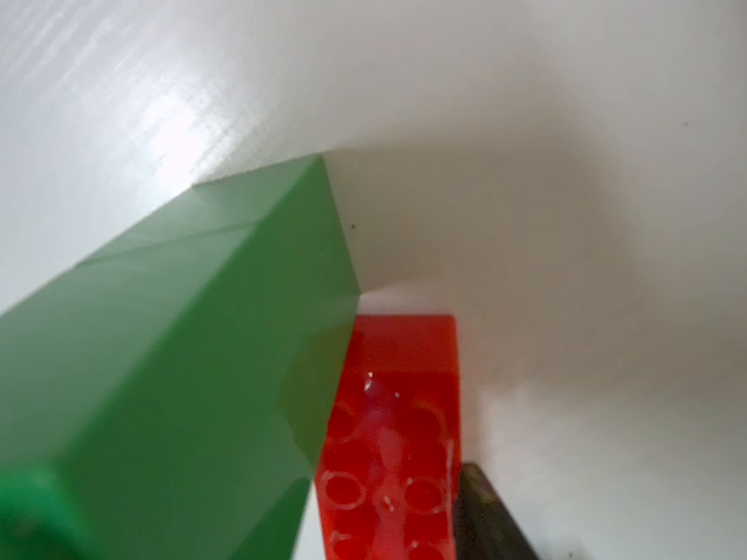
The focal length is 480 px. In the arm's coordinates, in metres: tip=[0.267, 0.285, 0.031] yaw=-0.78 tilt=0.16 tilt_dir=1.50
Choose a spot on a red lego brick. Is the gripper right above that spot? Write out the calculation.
Red lego brick: pixel (383, 406)
Going straight down, the gripper lands at: (354, 411)
Error right in the image: about 0.008 m
Error up in the image: about 0.016 m
Image right, in the arm's axes = (cos(yaw), sin(yaw)) = (cos(-0.78), sin(-0.78)) = (0.711, -0.703)
Image up, in the arm's axes = (-sin(yaw), cos(yaw)) = (0.703, 0.711)
Move = error right * image right + error up * image up = 0.008 * (0.711, -0.703) + 0.016 * (0.703, 0.711) = (0.017, 0.006) m
Goal = tip + move = (0.267, 0.285) + (0.017, 0.006) = (0.284, 0.291) m
Distance to move = sqrt(0.017^2 + 0.006^2) = 0.018 m
Lined up (within 0.02 m)? 0.018 < 0.02, so yes
